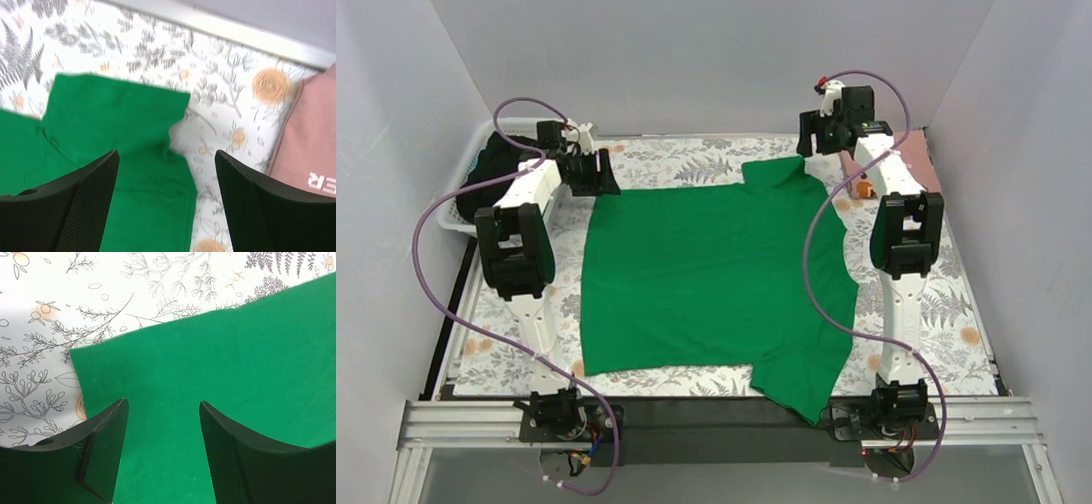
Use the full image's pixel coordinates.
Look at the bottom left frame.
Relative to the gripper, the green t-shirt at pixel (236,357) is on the right.
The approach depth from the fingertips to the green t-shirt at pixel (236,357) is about 8.9cm.
